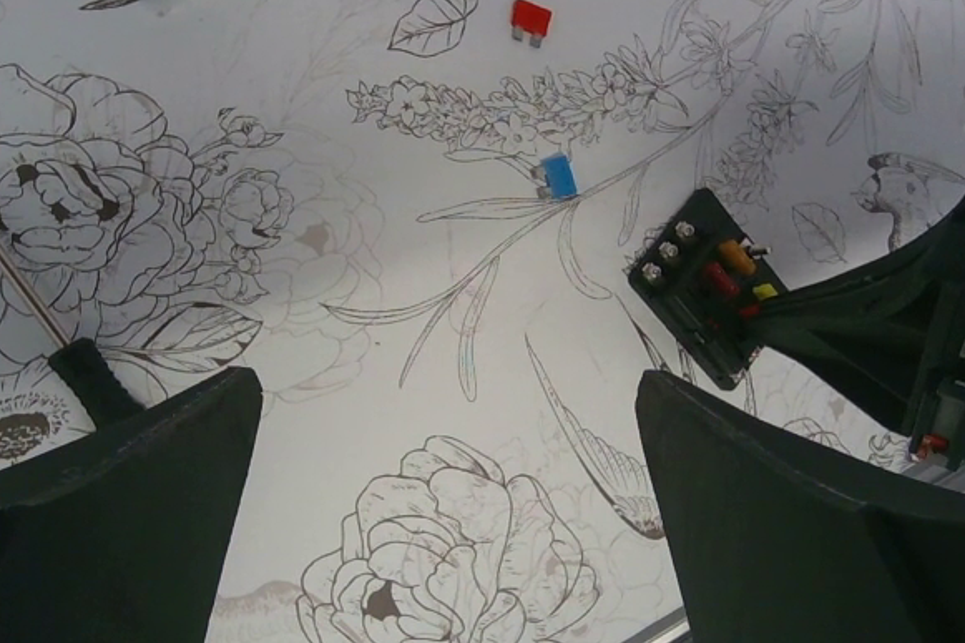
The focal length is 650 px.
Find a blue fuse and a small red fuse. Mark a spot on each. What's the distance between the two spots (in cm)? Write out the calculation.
Blue fuse: pixel (555, 168), depth ≈ 30.8 cm
Small red fuse: pixel (529, 17), depth ≈ 30.7 cm
Offset in the image plane ≈ 7.3 cm
Depth offset = 30.8 − 30.7 = 0.1 cm
Straight-line distance = √(offset in the image plane² + depth offset²) = √(7.3² + 0.1²) = 7.3 cm
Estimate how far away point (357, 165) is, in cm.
27.6
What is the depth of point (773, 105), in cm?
36.5
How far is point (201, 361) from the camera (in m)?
0.250
